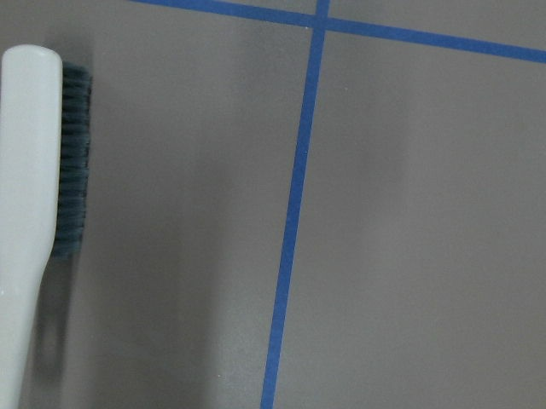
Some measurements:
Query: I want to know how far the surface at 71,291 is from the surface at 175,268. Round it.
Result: Roughly 9cm.
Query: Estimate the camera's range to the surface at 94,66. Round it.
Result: Roughly 31cm.
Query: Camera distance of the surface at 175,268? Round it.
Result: Roughly 32cm.
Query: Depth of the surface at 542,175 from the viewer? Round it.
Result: Roughly 32cm.
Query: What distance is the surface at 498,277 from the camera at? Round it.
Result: Roughly 32cm.
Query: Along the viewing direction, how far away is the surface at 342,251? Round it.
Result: Roughly 32cm.
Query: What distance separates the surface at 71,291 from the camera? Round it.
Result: Roughly 32cm.
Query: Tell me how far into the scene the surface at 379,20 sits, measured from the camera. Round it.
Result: Roughly 32cm.
